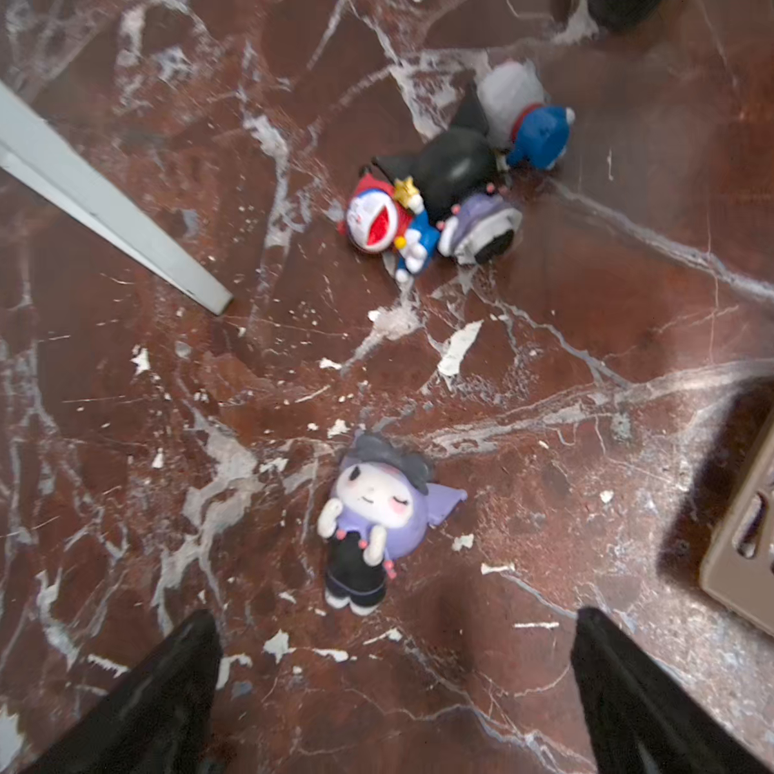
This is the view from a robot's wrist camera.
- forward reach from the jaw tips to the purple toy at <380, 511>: 4.8 cm.
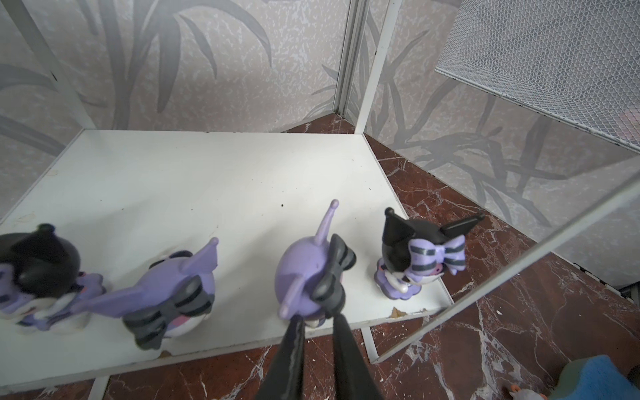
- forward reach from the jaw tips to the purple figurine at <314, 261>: 1.4 cm.
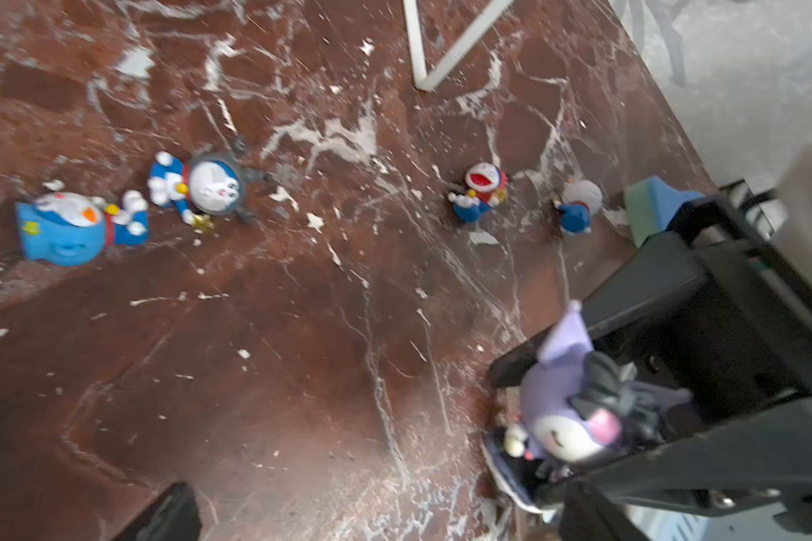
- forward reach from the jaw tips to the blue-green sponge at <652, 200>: 31.8 cm.
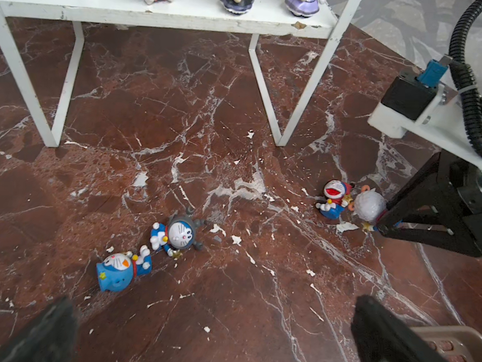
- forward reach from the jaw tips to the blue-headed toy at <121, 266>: 11.7 cm.
